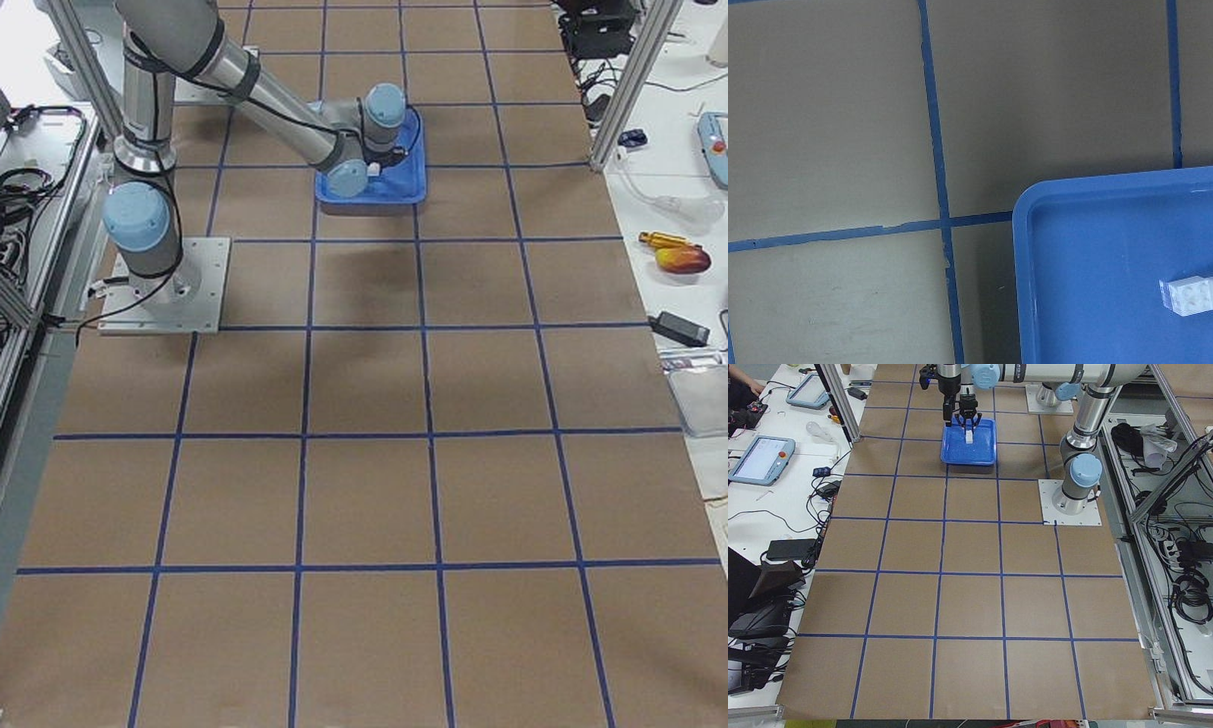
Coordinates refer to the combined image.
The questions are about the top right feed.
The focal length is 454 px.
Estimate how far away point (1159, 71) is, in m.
0.449
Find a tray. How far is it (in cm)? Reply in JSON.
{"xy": [1081, 318], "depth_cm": 47.7}
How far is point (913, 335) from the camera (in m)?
0.479
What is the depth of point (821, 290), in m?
0.472
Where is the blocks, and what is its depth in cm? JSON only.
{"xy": [1199, 294], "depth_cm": 45.5}
